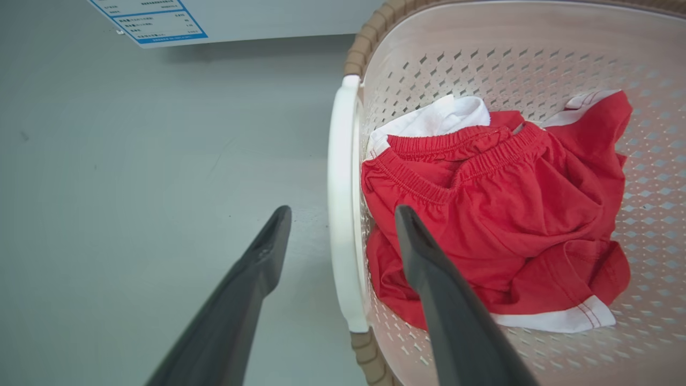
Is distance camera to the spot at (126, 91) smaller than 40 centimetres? yes
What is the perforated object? It is a pale plastic laundry-style basket with a white handle and brown woven-look trim on its rim.
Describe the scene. Two dark gripper fingers reach in from the bottom over a pale perforated basket on a plain grey-green floor. Red clothing with an elastic waistband and white parts lies bunched up in the basket. At the top left is part of a white object bearing a label with blue lines.
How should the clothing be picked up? Pinch a raised fold of the fabric and lift it straight up, clear of the basket's rim.
